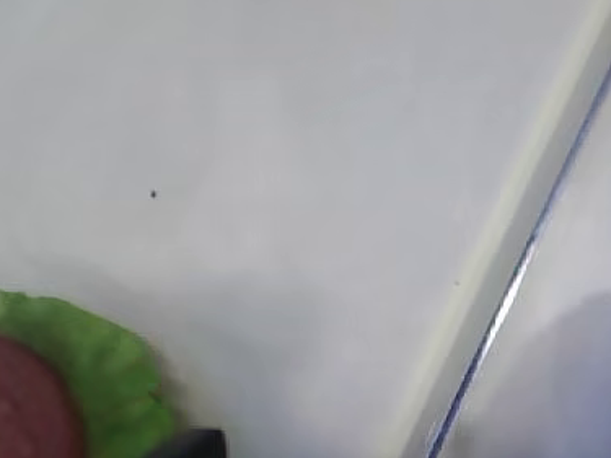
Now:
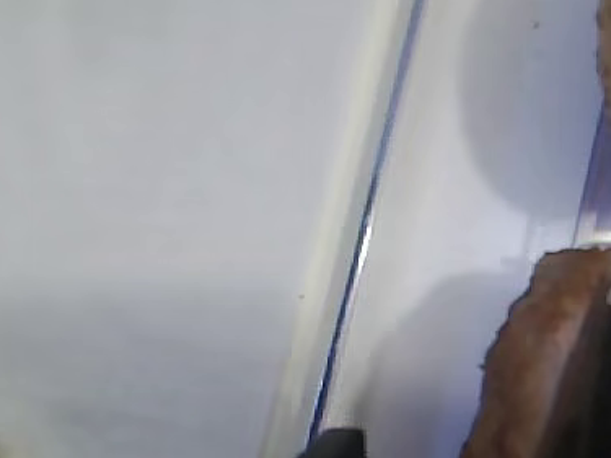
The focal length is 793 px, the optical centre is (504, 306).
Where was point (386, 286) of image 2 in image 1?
[538, 289]
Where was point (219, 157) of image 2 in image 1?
[414, 151]
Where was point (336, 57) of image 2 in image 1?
[533, 85]
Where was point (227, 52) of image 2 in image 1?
[440, 64]
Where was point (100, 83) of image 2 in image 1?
[326, 70]
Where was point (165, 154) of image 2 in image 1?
[369, 140]
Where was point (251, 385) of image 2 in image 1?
[403, 352]
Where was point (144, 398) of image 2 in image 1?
[308, 344]
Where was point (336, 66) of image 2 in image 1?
[532, 92]
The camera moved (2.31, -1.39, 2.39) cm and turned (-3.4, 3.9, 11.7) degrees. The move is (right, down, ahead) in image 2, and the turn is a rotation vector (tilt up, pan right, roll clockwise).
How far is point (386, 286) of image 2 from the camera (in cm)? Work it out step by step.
In image 1: (538, 289)
Lens distortion: small
Without the rotation = (538, 289) rotated by (3.4, -3.9, -11.7) degrees = (475, 241)
Parallax in x = 475 - 386 = 89 px
Pixels from centre = 475 - 504 = -29 px
Depth = (focal length * move right - pixels from centre * move ahead) / parallax = (793 * 2.31 - (-29) * 2.39) / 89 = (1831.83 - (-69.31)) / 89 = 1901.14 / 89 = 21.4 cm
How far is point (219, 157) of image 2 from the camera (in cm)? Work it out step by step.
In image 1: (414, 151)
Lens distortion: small
Without the rotation = (414, 151) rotated by (3.4, -3.9, -11.7) degrees = (322, 127)
Parallax in x = 322 - 219 = 103 px
Pixels from centre = 322 - 504 = -182 px
Depth = (focal length * move right - pixels from centre * move ahead) / parallax = (793 * 2.31 - (-182) * 2.39) / 103 = (1831.83 - (-434.98)) / 103 = 2266.81 / 103 = 22.0 cm
